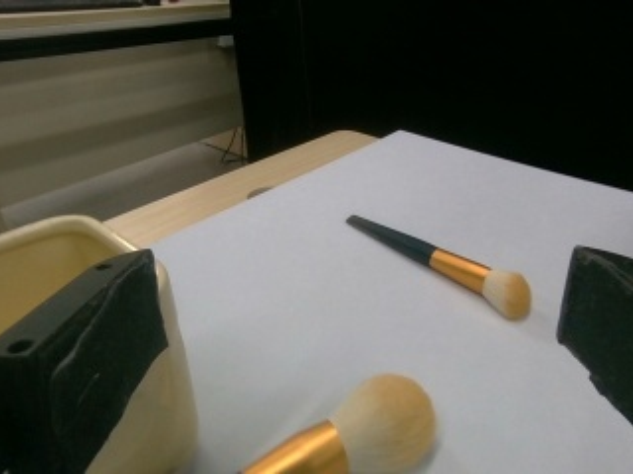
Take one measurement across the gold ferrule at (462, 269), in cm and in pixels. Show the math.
Physical size ~ 4.3 cm
Endpoints: (432, 255), (483, 280)
Apparent size = sqrt((483 - 432)**2 + (280 - 255)**2) = 57 px
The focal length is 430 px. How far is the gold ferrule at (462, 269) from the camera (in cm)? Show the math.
Depth = focal length * physical size / apparent size = 430 * 4.3 / 57 = 32.4 cm
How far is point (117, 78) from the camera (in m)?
1.39
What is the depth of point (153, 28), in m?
1.02
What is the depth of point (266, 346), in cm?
27.4
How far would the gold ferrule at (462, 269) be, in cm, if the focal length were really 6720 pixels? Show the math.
Depth = focal length * physical size / apparent size = 6720 * 4.3 / 57 = 506.9 cm
